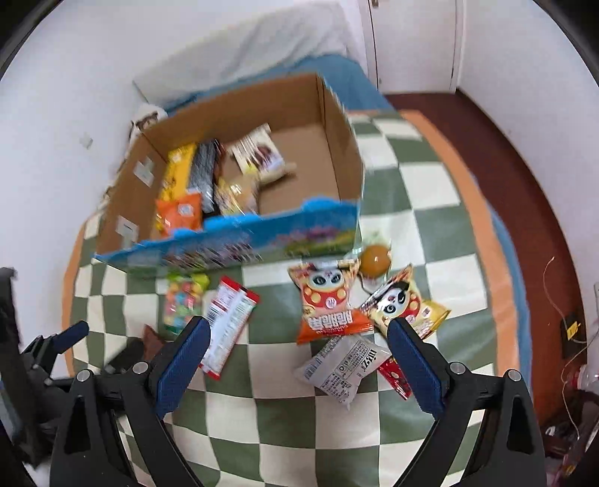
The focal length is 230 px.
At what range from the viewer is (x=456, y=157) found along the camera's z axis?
30.6 cm

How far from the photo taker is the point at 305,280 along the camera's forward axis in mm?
270

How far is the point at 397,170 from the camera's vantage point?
1.018 ft

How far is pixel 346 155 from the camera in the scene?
0.250 metres

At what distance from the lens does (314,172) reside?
0.334m

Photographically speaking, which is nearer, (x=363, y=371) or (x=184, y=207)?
(x=363, y=371)

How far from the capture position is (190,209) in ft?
0.999

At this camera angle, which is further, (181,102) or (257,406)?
(181,102)

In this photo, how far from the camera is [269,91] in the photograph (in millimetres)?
290

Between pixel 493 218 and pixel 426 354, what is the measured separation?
330 mm

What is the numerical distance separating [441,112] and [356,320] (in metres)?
1.998

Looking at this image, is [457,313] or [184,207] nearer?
[457,313]

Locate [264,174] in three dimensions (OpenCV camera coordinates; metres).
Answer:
(-0.050, -0.111, 0.308)

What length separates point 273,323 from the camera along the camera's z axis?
0.278m

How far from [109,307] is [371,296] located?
0.461 m

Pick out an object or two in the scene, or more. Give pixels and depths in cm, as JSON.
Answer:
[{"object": "red packet", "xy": [393, 375], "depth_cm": 22.8}, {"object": "wrapper", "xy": [375, 256], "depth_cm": 26.4}, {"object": "cardboard box", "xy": [337, 123], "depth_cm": 26.2}, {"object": "green-and-white checked mat", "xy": [291, 423], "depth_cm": 23.7}, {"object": "white packet", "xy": [344, 367], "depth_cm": 24.9}, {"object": "orange panda bag", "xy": [325, 300], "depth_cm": 26.0}]

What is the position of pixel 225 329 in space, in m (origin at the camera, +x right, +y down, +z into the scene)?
(-0.099, 0.102, 0.285)

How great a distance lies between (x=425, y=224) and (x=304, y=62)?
4.912 ft
